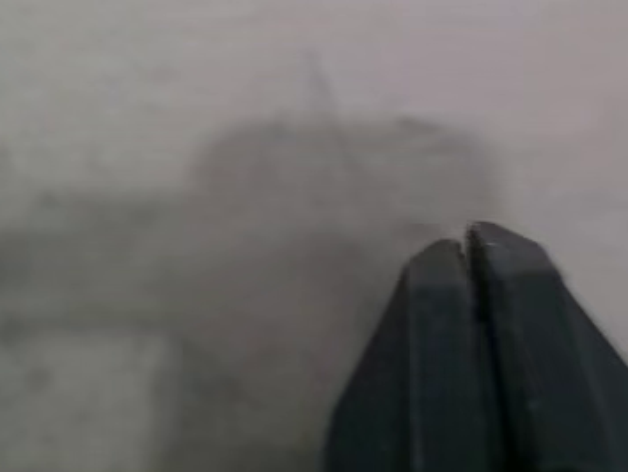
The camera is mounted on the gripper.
Which is closest to the camera between pixel 251,45 and pixel 100,460?
Answer:
pixel 100,460
From where the camera sits, does pixel 119,456 lie nearer than pixel 153,50? True or false?
Answer:
True.
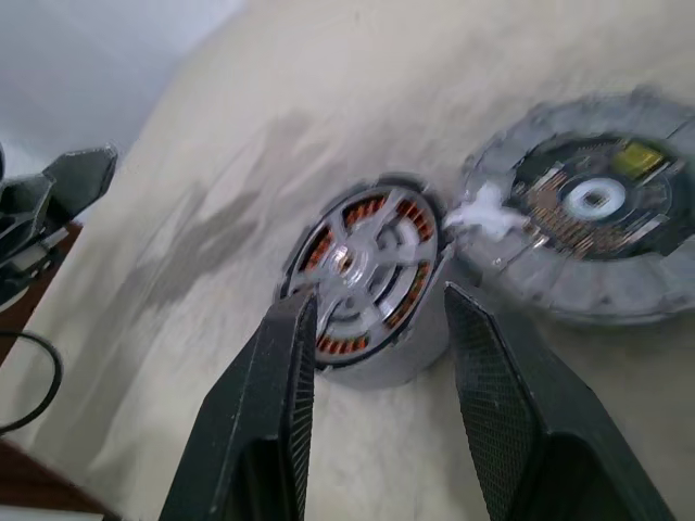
Which is closest to the camera between pixel 507,236 and pixel 160,367?
Answer:
pixel 507,236
From where the camera sits, does pixel 526,72 lie nearer than pixel 417,234? True or false?
Answer:
False.
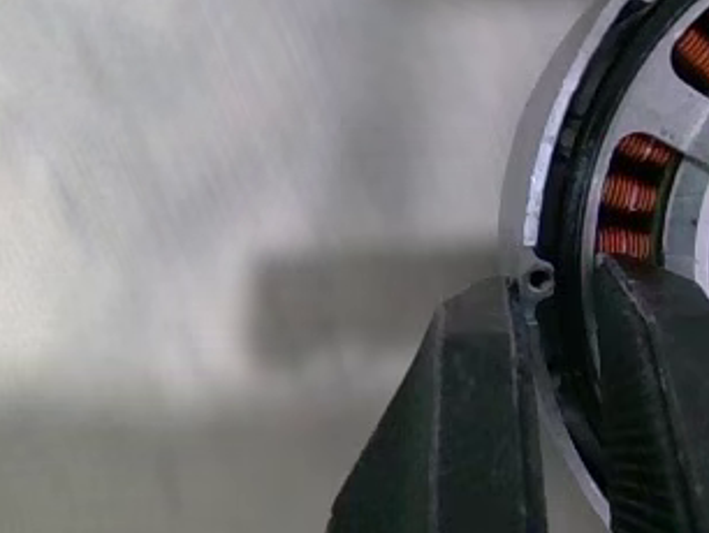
Which is closest to the camera between pixel 381,504 and pixel 3,358?
Answer:
pixel 381,504
